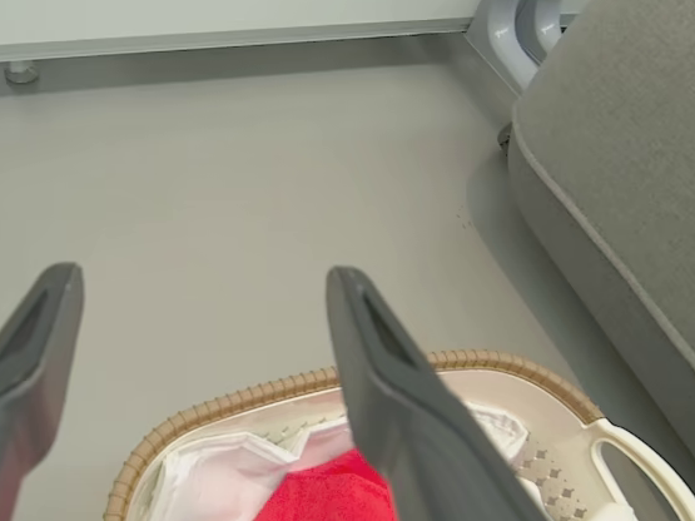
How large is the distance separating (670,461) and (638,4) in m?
0.346

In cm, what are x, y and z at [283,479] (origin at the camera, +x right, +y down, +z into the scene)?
(-3.7, 13.0, 37.0)

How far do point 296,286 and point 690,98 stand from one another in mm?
309

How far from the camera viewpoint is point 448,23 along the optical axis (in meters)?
0.786

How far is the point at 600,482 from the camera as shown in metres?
0.382

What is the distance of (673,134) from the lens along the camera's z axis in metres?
0.472

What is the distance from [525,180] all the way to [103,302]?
1.262 feet

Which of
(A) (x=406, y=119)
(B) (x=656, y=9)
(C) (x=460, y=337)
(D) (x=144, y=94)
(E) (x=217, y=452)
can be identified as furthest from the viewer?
(A) (x=406, y=119)

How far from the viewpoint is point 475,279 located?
626 mm

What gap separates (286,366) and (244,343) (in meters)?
0.038

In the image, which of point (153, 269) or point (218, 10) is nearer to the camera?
point (153, 269)

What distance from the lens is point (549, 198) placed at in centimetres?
57.7

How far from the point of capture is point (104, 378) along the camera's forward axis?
1.470 ft

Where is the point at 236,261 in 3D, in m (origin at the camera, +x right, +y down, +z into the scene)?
(-0.099, 0.001, 0.553)

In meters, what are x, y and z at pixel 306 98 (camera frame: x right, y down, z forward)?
(-0.047, -0.187, 0.722)

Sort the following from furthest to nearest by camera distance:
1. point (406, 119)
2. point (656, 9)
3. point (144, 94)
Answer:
point (406, 119) → point (144, 94) → point (656, 9)

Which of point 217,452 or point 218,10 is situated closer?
point 217,452

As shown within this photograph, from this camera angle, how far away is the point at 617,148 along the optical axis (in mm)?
509

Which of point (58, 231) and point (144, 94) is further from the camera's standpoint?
point (144, 94)

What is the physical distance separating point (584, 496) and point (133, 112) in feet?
1.705

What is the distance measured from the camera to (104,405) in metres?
0.436

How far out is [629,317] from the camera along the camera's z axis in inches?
21.14

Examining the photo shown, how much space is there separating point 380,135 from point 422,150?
0.159 feet
